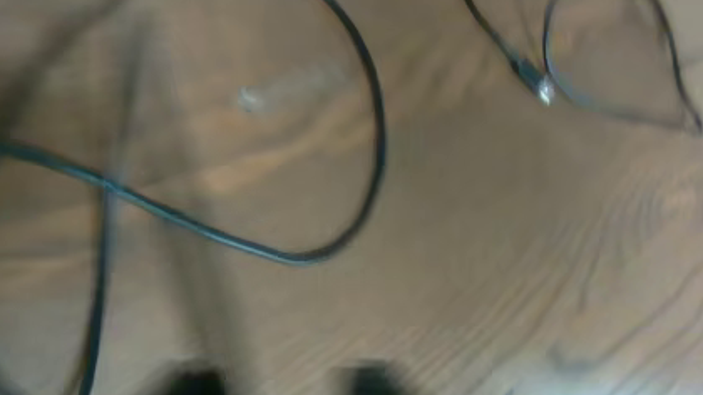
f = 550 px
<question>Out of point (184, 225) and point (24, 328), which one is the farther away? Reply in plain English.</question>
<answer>I think point (184, 225).</answer>
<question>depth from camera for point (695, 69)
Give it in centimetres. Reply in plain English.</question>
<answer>The camera is 63.8 centimetres from point (695, 69).</answer>
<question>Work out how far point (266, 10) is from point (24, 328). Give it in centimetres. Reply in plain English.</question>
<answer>The distance is about 21.9 centimetres.</answer>
